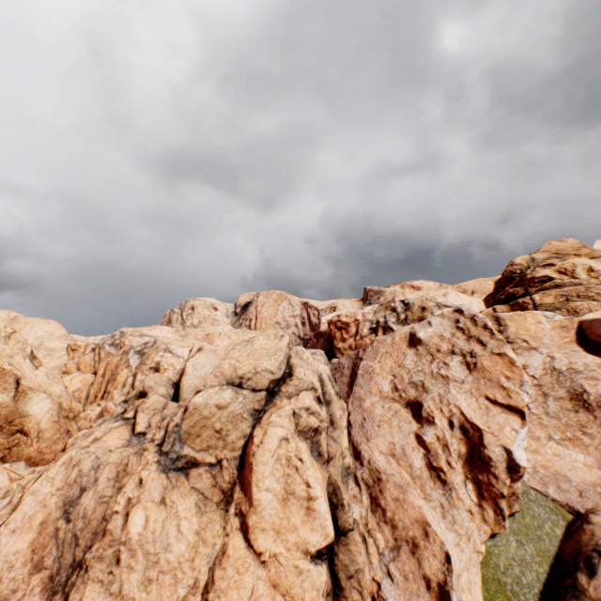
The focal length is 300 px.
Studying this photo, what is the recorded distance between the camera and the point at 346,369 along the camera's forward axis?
11219 millimetres

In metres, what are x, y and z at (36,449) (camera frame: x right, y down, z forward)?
(-26.20, 14.75, 29.78)

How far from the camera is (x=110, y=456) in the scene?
8727 mm

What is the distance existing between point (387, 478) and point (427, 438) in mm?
1558

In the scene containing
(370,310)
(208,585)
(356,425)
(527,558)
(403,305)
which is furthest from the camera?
(370,310)

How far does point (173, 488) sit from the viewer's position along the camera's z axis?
25.8 ft

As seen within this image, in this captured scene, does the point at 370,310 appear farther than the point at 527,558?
Yes

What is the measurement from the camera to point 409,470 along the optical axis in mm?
8195

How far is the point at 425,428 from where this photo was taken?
334 inches

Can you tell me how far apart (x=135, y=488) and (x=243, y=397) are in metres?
3.42

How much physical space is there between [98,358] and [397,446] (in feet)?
234

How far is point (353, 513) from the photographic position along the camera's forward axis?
8.16m

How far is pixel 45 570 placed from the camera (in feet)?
23.3

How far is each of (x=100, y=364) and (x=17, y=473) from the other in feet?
114

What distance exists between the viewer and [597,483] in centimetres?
781

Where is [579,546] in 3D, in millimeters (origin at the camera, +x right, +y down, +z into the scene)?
(6025, 5296, 6480)

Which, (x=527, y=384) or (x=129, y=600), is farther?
(x=527, y=384)

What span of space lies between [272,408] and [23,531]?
638 centimetres

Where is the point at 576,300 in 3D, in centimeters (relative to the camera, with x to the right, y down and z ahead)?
(1166, -2, 1271)

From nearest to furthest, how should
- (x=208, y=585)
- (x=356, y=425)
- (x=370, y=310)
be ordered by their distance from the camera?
1. (x=208, y=585)
2. (x=356, y=425)
3. (x=370, y=310)

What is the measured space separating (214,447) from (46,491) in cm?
421

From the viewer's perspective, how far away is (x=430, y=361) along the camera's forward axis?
32.2ft

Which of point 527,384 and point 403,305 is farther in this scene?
point 403,305
